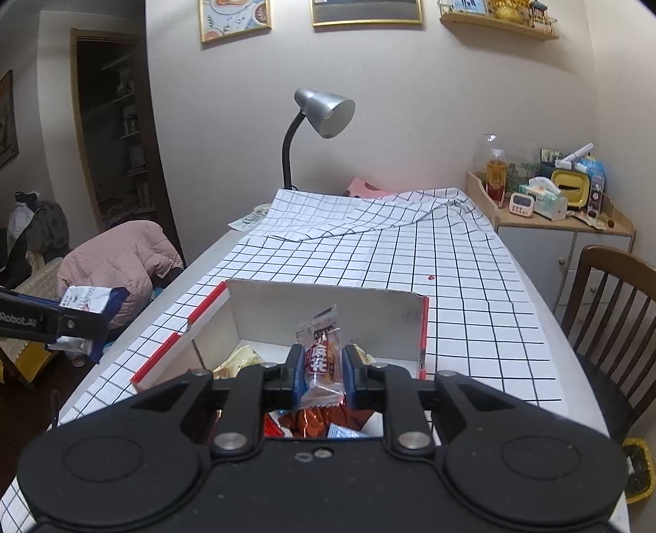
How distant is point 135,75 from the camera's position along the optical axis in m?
2.05

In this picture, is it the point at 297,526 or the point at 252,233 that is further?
the point at 252,233

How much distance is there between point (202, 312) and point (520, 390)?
42.6 centimetres

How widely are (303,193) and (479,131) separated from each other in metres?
0.68

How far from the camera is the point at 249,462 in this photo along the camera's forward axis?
0.160ft

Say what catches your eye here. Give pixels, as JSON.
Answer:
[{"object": "small clear-wrapped red snack", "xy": [321, 358]}]

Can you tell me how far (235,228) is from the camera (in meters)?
0.93

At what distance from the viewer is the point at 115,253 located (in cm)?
96.5

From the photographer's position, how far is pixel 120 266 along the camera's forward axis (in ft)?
3.05

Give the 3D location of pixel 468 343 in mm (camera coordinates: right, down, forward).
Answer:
(209, 113, 420)

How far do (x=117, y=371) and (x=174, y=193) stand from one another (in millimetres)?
1061

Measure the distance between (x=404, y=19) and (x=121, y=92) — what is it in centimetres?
300.3

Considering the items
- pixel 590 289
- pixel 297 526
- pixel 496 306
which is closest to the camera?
pixel 297 526

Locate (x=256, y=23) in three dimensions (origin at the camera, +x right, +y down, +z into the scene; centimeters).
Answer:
(-25.9, -90.4, 87.5)

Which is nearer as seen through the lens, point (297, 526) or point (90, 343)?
point (297, 526)

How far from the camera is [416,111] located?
0.97 m

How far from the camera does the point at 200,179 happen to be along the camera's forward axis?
121.8cm

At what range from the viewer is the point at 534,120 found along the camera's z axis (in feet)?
2.89
